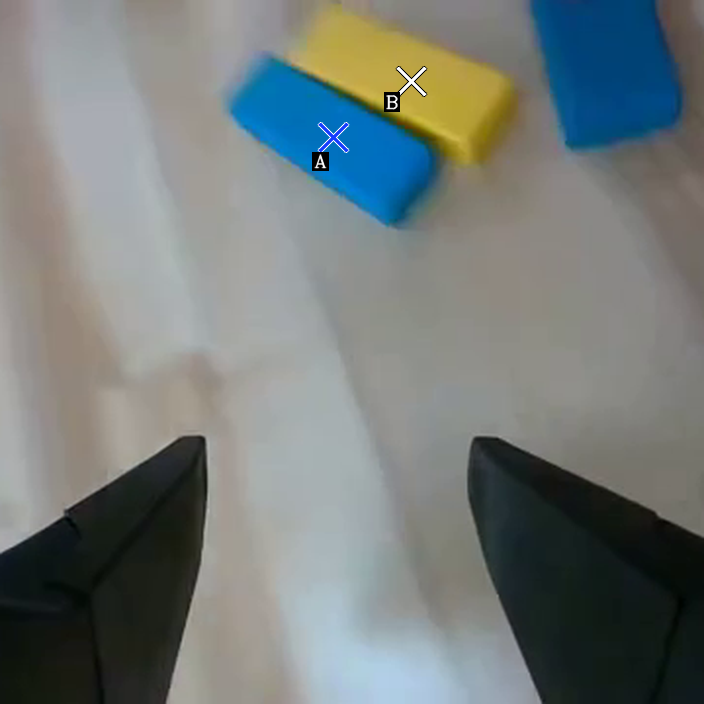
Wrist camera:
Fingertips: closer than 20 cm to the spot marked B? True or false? True.
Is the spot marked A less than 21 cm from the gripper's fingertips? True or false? True.
